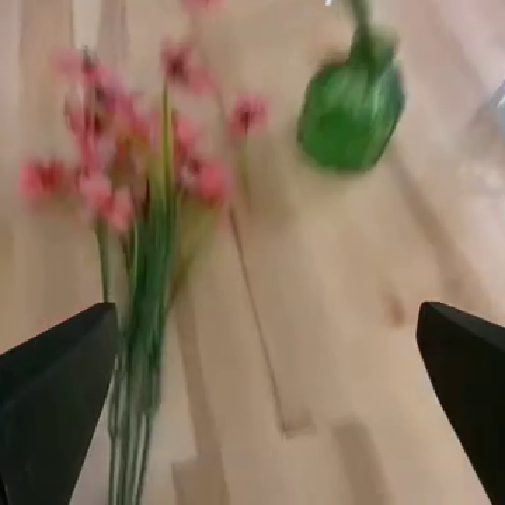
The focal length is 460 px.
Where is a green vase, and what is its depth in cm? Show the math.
Location: (355, 98)
Endpoints: (325, 167), (381, 37)
Apparent size = √((381 − 325)² + (167 − 37)²) = 142 px
True size ≈ 8.4 cm
Distance from the camera = focal length × true size / apparent size = 460 × 8.4 / 142 = 27.2 cm
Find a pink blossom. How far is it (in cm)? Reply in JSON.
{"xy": [187, 75], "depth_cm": 36.3}
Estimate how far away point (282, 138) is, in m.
0.336
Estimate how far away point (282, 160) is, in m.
0.326
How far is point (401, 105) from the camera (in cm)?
29.0
